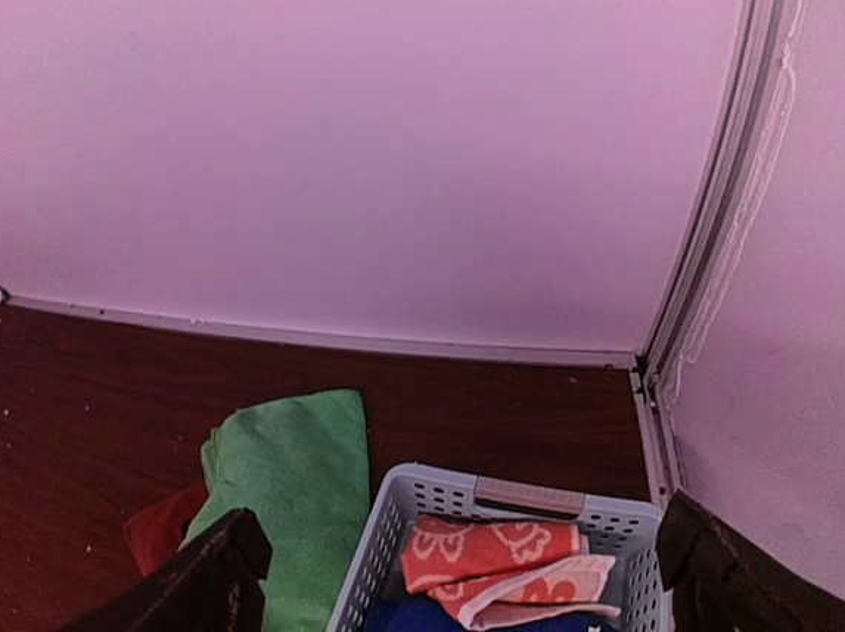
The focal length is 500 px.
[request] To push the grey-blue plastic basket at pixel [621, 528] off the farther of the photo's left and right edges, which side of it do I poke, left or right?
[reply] right
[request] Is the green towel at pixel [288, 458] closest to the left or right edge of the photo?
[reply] left
